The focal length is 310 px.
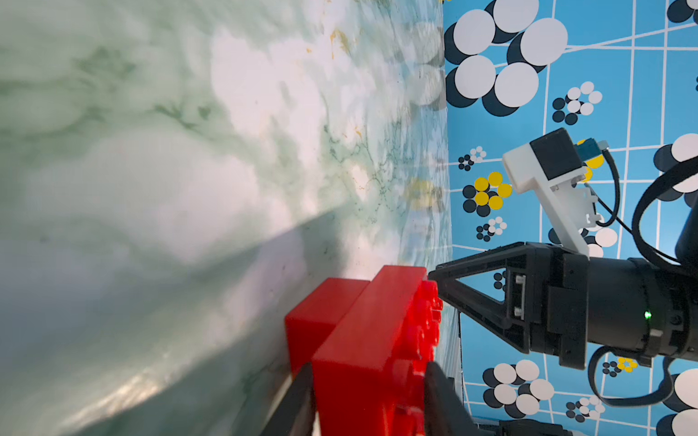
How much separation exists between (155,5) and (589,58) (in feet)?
2.303

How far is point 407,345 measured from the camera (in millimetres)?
93

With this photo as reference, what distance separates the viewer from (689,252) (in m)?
0.174

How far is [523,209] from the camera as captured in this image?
0.617m

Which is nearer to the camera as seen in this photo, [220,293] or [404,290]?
[220,293]

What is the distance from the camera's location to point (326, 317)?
3.99 inches

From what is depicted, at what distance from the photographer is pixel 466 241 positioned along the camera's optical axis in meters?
0.671

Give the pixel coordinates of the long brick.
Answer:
(357, 412)

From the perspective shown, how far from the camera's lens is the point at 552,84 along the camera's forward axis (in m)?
0.555

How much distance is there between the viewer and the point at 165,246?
0.216 feet

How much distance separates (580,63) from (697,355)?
53.8 centimetres

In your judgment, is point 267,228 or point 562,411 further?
point 562,411

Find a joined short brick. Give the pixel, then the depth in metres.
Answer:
(318,314), 0.104 metres

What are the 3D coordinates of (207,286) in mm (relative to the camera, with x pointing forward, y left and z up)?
(75, 33, -15)

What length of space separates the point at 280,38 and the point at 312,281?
0.081 metres

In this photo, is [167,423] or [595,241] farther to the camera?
[595,241]

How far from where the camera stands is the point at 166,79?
0.065m

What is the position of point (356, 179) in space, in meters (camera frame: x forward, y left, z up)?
(0.160, -0.004, 0.019)

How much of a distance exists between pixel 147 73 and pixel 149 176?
0.062 feet
